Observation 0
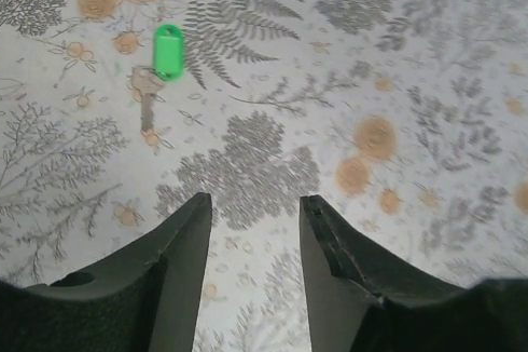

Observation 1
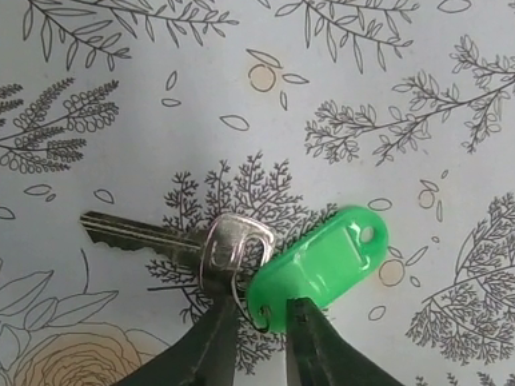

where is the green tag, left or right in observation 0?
left

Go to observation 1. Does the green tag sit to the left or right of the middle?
right

